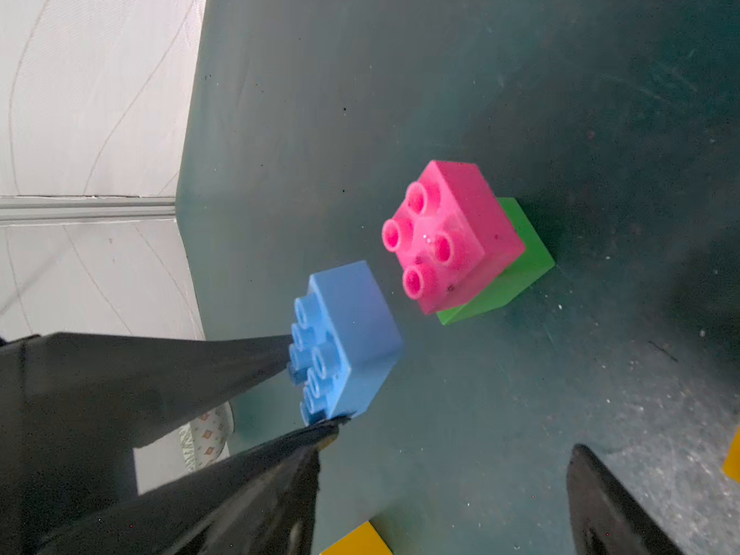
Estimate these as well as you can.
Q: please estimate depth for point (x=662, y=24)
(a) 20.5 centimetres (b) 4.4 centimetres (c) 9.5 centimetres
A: c
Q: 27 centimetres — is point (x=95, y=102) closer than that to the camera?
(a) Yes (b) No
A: b
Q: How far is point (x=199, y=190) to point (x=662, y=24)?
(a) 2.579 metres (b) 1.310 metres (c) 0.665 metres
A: c
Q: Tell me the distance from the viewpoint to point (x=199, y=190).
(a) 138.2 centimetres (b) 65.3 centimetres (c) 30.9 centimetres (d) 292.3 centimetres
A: b
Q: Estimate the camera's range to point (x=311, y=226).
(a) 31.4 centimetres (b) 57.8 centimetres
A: a
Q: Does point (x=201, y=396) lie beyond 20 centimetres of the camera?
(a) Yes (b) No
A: b
